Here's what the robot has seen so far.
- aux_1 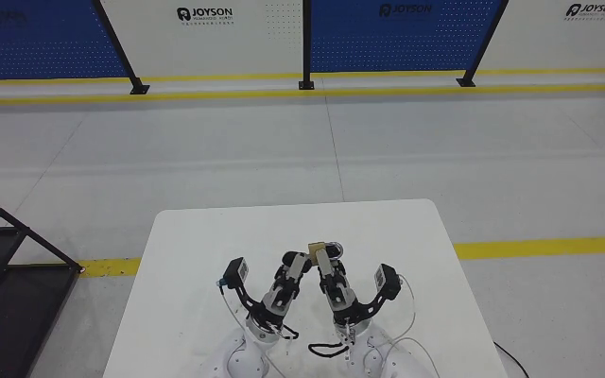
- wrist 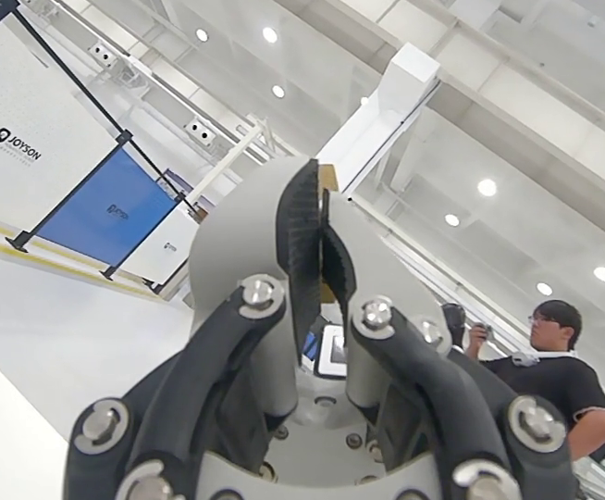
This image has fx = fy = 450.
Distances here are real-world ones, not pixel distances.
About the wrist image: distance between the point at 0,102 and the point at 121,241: 2.1m.
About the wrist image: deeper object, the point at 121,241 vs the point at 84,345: The point at 121,241.
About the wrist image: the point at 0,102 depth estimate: 2.4m.
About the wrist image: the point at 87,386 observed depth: 2.4m.
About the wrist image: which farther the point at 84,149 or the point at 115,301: The point at 115,301.
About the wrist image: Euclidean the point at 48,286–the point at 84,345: 0.6m.
